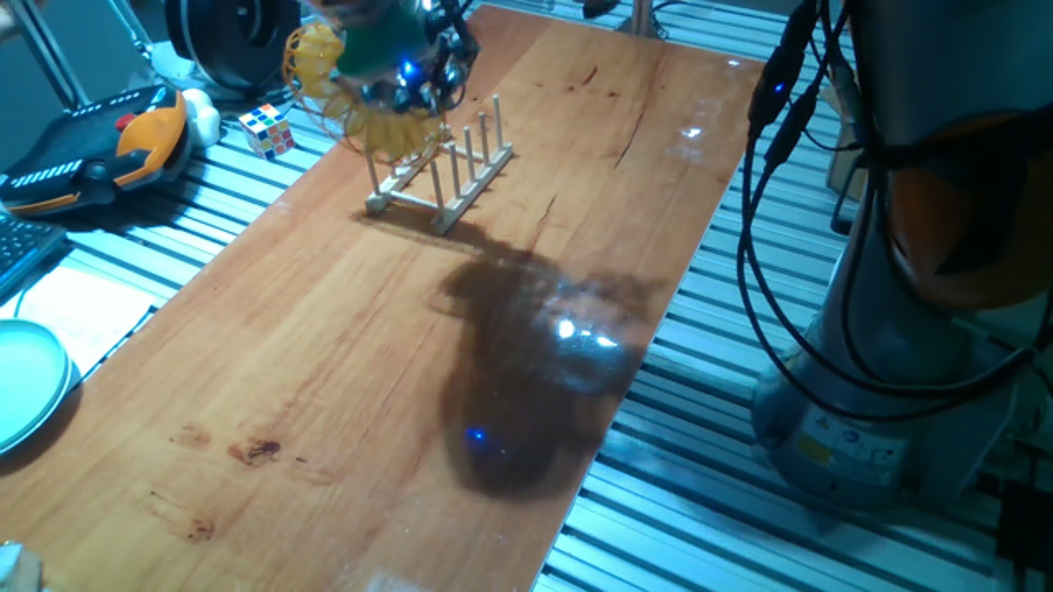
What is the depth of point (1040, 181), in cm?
44.5
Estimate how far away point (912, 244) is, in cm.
49.9
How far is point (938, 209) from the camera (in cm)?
47.3
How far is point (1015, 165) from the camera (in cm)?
44.4
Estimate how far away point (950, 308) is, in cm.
50.3
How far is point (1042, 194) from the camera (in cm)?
44.7
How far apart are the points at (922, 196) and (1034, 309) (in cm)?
10.2
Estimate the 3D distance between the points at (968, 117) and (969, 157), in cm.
2.4
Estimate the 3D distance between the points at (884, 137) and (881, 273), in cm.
11.5
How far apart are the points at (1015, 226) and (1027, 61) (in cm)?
9.6
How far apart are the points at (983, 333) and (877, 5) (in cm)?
22.6
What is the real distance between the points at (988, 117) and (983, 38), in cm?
4.6
